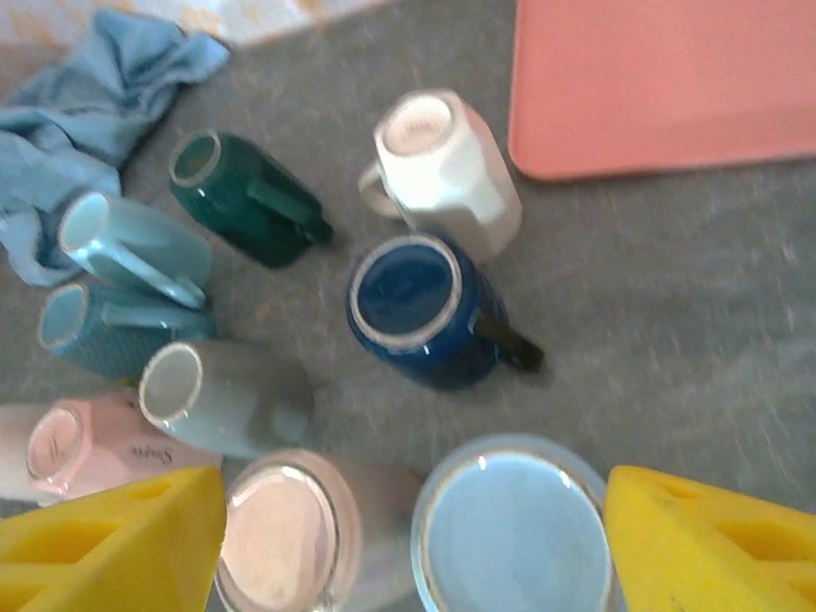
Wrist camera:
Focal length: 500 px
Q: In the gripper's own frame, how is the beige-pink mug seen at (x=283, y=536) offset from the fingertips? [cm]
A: Left: 6.2 cm, then down: 13.0 cm, then forward: 9.4 cm
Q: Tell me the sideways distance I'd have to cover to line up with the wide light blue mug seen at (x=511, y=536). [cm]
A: Right: 4.5 cm
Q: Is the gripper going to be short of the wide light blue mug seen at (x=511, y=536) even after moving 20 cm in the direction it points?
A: No
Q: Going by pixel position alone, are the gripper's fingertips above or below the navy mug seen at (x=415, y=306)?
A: Below
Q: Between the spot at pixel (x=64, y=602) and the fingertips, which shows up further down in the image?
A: The spot at pixel (x=64, y=602)
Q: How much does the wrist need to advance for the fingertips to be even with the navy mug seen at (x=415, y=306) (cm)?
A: 18.7 cm
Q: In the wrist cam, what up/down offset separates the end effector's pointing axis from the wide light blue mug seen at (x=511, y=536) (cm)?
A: Down: 12.4 cm
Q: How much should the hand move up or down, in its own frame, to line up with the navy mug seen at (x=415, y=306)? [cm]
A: Down: 5.5 cm
